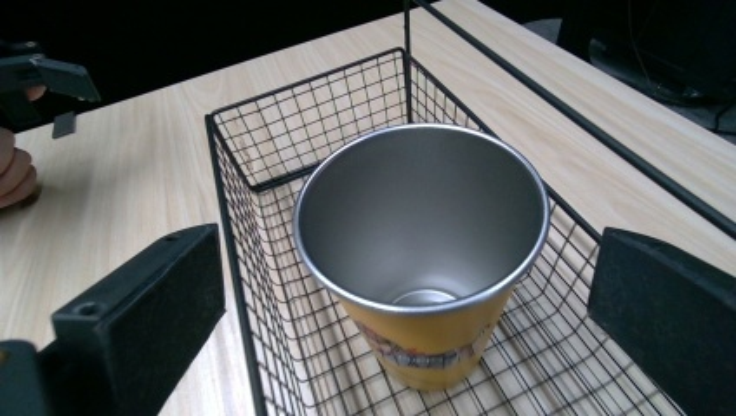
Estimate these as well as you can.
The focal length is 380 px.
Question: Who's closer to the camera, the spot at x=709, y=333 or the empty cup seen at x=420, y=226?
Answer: spot at x=709, y=333

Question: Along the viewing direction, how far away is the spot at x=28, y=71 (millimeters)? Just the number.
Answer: 277

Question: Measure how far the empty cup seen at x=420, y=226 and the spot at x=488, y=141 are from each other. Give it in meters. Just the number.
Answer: 0.063

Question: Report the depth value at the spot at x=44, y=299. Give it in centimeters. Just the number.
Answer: 26.5

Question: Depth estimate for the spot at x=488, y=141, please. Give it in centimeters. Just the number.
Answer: 14.2

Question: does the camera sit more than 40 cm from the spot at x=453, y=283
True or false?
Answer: False.

